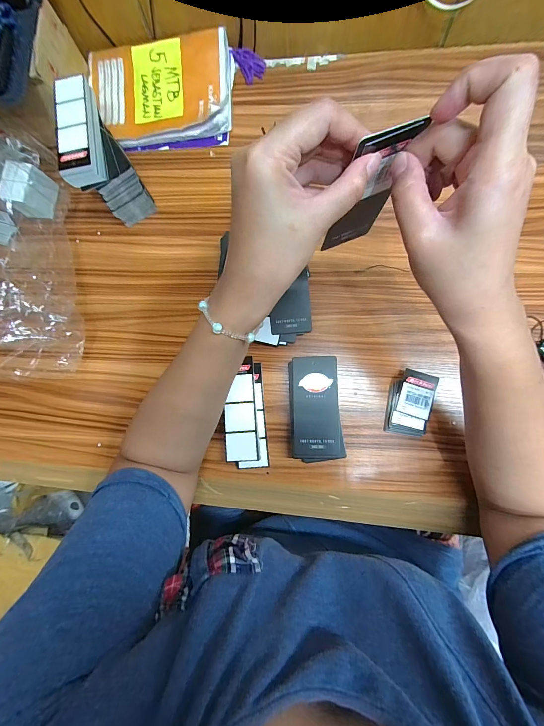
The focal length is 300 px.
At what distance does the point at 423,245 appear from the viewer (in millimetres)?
171

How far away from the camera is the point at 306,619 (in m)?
0.202

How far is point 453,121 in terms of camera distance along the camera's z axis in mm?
157

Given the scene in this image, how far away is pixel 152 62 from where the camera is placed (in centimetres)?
42.7

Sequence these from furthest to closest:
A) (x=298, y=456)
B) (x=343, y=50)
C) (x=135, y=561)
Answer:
(x=343, y=50), (x=298, y=456), (x=135, y=561)

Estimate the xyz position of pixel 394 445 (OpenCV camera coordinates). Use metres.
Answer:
(0.139, 0.094, 0.345)

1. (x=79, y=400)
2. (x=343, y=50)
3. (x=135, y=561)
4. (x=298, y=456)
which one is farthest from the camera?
(x=343, y=50)

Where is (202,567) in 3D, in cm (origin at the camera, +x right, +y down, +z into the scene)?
(-5.0, 14.9, 22.1)

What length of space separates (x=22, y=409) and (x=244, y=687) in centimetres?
40.7

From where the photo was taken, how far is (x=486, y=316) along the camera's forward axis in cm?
18.0

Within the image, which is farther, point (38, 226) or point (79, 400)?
point (79, 400)

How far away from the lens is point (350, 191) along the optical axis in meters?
0.178

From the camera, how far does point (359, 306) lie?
373 mm

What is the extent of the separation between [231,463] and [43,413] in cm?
25.8

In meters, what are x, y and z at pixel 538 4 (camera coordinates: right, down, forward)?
(0.328, -0.441, 0.374)

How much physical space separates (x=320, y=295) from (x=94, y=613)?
34.0 cm

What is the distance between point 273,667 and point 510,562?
0.186 meters

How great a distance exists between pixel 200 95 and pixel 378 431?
50.4 centimetres

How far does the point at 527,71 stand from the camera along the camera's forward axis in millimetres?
126

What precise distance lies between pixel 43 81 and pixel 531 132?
59.3 cm

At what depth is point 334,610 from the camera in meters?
0.218

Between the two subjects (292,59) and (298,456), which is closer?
(298,456)
